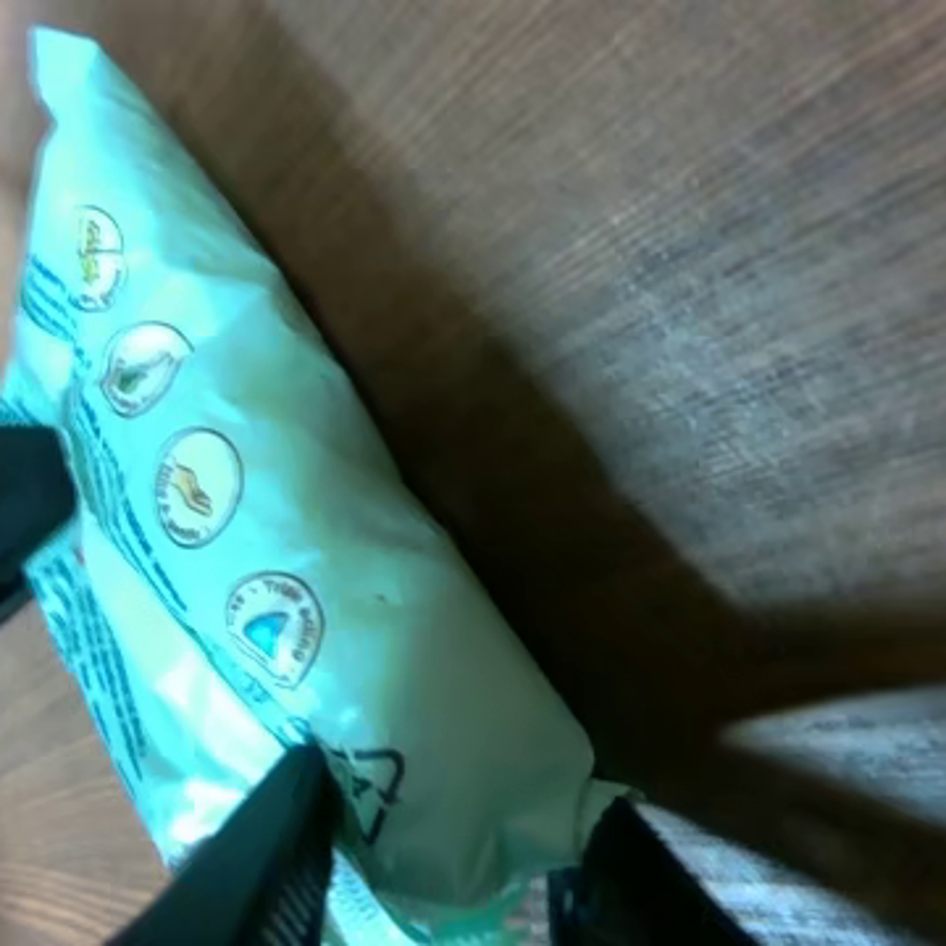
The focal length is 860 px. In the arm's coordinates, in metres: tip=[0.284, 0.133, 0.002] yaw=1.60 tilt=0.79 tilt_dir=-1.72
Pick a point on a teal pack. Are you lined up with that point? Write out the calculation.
Teal pack: pixel (274, 618)
Going straight down, the gripper lands at: (436, 783)
Offset right in the image ≈ -0.013 m
Offset up in the image ≈ 0.019 m
Image right, in the arm's axes = (cos(yaw), sin(yaw)) = (cos(1.60), sin(1.60)) = (-0.029, 1.000)
Image up, in the arm's axes = (-sin(yaw), cos(yaw)) = (-1.000, -0.029)
Move = offset right × image right + offset up × image up = -0.013 × (-0.029, 1.000) + 0.019 × (-1.000, -0.029) = (-0.019, -0.014) m
Target = tip + move = (0.284, 0.133) + (-0.019, -0.014) = (0.265, 0.119) m
Distance to move = √((-0.019)² + (-0.014)²) = 0.024 m
Lined up (within 0.02 m)? 0.024 ≥ 0.02, so no
